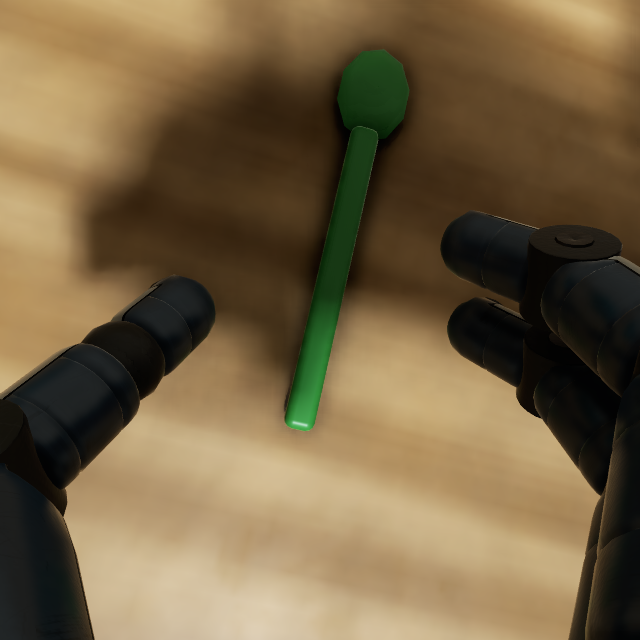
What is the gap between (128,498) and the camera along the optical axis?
6.23 inches

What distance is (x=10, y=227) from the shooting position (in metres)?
0.162

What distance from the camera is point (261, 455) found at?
0.166 metres

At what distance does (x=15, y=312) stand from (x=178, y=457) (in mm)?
68

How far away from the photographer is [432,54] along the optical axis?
192 mm

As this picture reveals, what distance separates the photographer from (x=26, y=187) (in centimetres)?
16.4

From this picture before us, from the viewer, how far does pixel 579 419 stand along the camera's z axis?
9.3 cm

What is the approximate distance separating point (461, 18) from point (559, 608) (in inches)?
8.55

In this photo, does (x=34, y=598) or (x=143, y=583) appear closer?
(x=34, y=598)

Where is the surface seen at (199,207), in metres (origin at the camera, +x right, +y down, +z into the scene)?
(-0.041, -0.038, 0.172)

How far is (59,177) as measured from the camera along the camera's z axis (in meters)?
0.166

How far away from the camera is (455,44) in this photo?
0.194 m

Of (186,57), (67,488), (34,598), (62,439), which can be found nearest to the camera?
(34,598)

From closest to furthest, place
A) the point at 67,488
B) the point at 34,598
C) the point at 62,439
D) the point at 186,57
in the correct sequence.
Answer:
the point at 34,598
the point at 62,439
the point at 67,488
the point at 186,57

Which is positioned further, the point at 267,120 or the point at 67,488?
the point at 267,120

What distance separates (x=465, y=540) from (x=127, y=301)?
0.138m

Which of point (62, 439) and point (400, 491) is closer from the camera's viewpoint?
point (62, 439)

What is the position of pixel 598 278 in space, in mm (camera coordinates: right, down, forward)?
(46, -7, 84)

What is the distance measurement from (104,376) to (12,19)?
14.7 centimetres

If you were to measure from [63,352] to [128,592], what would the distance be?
96 mm

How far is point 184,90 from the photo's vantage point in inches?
6.93

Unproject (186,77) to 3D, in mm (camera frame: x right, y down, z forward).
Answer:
(-46, -84, 177)

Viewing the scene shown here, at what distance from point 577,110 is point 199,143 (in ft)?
0.477
